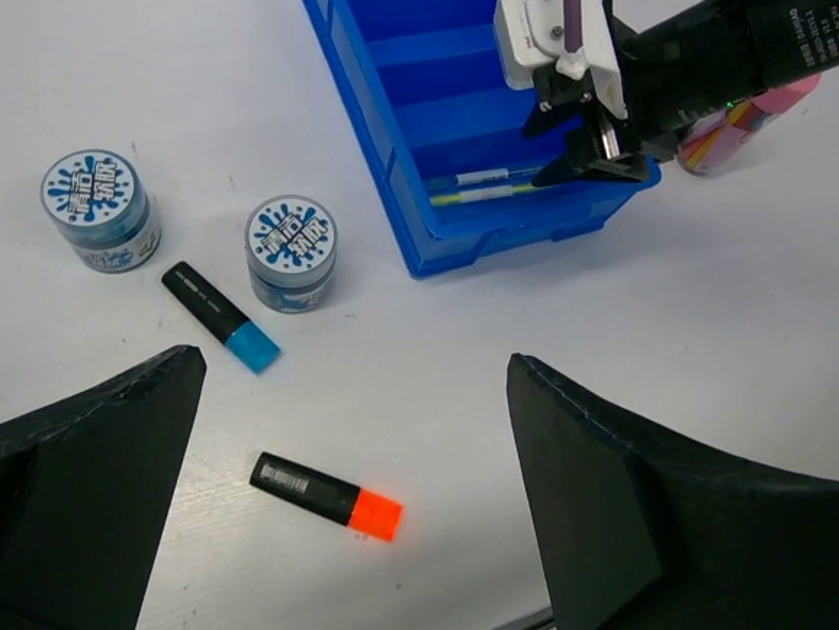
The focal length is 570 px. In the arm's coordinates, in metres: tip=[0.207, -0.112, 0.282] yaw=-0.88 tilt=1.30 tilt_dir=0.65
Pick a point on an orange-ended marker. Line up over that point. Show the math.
Orange-ended marker: pixel (327, 494)
Where the gripper would land: (308, 475)
Error right in the image ≈ 0.013 m
Error up in the image ≈ -0.012 m
Image right, in the arm's axes = (cos(yaw), sin(yaw)) = (cos(-0.88), sin(-0.88)) = (0.637, -0.771)
Image up, in the arm's axes = (-sin(yaw), cos(yaw)) = (0.771, 0.637)
Move = error right × image right + error up × image up = 0.013 × (0.637, -0.771) + (-0.012) × (0.771, 0.637) = (-0.001, -0.018) m
Goal = tip + move = (0.207, -0.112) + (-0.001, -0.018) = (0.206, -0.130) m
Length of the move = √((-0.001)² + (-0.018)²) = 0.018 m
Lined up already (within 0.02 m)? 0.018 < 0.02, so yes
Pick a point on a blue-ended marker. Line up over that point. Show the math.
Blue-ended marker: pixel (218, 318)
Where the gripper would land: (308, 475)
Error right in the image ≈ -0.071 m
Error up in the image ≈ 0.108 m
Image right, in the arm's axes = (cos(yaw), sin(yaw)) = (cos(-0.88), sin(-0.88)) = (0.637, -0.771)
Image up, in the arm's axes = (-sin(yaw), cos(yaw)) = (0.771, 0.637)
Move = error right × image right + error up × image up = -0.071 × (0.637, -0.771) + 0.108 × (0.771, 0.637) = (0.038, 0.124) m
Goal = tip + move = (0.207, -0.112) + (0.038, 0.124) = (0.245, 0.012) m
Length of the move = √(0.038² + 0.124²) = 0.130 m
Lined up already (within 0.02 m)? 0.130 ≥ 0.02, so no
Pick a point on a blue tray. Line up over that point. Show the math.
Blue tray: pixel (344, 31)
Where the gripper would land: (308, 475)
Error right in the image ≈ 0.008 m
Error up in the image ≈ 0.331 m
Image right, in the arm's axes = (cos(yaw), sin(yaw)) = (cos(-0.88), sin(-0.88)) = (0.637, -0.771)
Image up, in the arm's axes = (-sin(yaw), cos(yaw)) = (0.771, 0.637)
Move = error right × image right + error up × image up = 0.008 × (0.637, -0.771) + 0.331 × (0.771, 0.637) = (0.260, 0.205) m
Goal = tip + move = (0.207, -0.112) + (0.260, 0.205) = (0.467, 0.093) m
Length of the move = √(0.260² + 0.205²) = 0.331 m
Lined up already (within 0.02 m)? 0.331 ≥ 0.02, so no
